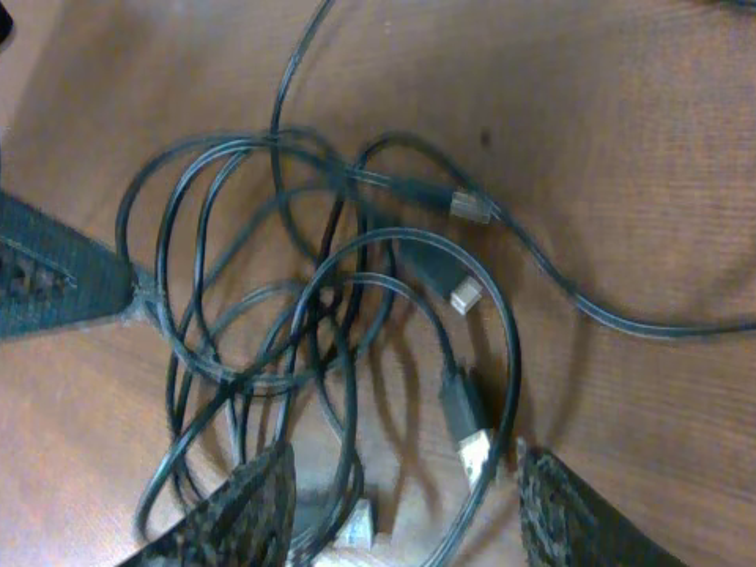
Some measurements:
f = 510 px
From the end effector fingertips to the plug located at (x=457, y=394) it is 2.1 in.
